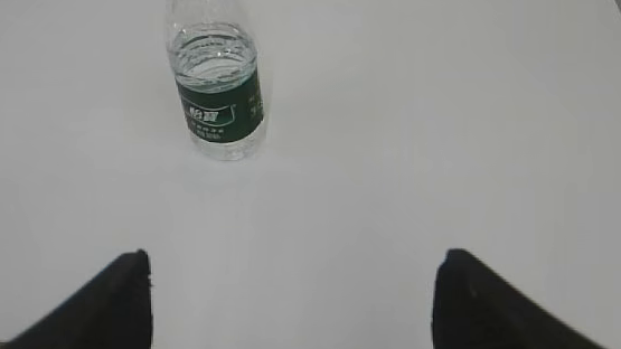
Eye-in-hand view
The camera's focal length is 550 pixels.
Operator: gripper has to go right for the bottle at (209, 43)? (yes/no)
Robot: no
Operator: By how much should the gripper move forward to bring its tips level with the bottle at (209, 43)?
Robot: around 24.9 cm
